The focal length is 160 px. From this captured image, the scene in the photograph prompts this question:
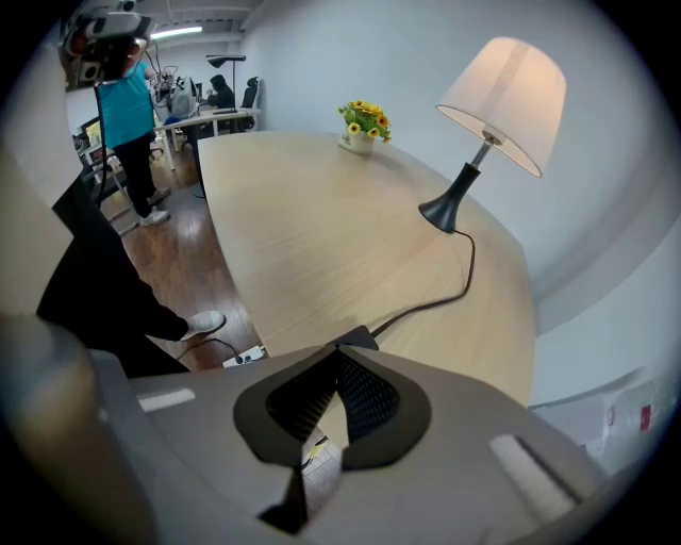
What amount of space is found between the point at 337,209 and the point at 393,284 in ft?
0.47

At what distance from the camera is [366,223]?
0.23m

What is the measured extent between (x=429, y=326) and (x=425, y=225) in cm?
20.6

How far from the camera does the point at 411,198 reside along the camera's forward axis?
346 millimetres

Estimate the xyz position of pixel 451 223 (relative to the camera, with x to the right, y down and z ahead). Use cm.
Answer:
(23.1, -9.4, 28.7)

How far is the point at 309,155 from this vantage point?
0.36 m

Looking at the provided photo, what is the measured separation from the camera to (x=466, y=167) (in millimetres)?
223

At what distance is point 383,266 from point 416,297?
5.3 cm

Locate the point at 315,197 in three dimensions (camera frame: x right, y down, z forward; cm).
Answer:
(-4.0, -11.5, 24.5)

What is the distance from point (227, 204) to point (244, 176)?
96 millimetres

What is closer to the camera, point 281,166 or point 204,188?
point 204,188

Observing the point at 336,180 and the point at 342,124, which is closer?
the point at 336,180

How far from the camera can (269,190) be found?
23.1cm

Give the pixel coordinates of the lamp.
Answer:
(503,85)

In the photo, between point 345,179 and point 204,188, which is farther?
point 345,179

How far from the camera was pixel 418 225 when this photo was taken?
275 mm

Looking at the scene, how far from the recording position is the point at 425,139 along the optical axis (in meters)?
0.68

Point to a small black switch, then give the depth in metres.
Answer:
[358,339], 0.120 metres

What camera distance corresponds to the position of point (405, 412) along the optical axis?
0.04 meters
